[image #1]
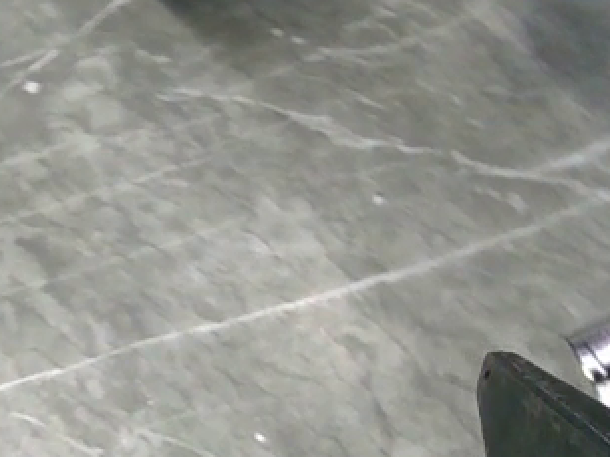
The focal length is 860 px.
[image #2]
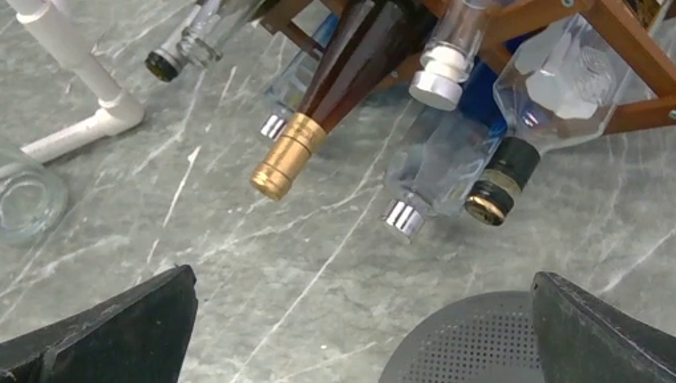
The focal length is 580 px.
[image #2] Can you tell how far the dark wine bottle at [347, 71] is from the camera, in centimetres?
~44.2 cm
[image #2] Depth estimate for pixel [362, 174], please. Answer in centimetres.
~57.9 cm
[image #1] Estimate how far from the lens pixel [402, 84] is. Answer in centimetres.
~37.2 cm
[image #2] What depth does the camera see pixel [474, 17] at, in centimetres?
~36.8 cm
